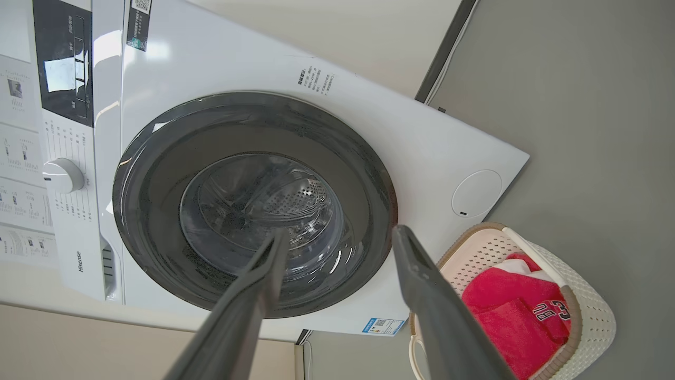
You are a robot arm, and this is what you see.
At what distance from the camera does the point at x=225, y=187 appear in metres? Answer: 0.481m.
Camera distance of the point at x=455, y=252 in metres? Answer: 0.475m.
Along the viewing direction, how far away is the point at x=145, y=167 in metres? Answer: 0.414m.
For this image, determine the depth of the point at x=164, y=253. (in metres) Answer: 0.503m.
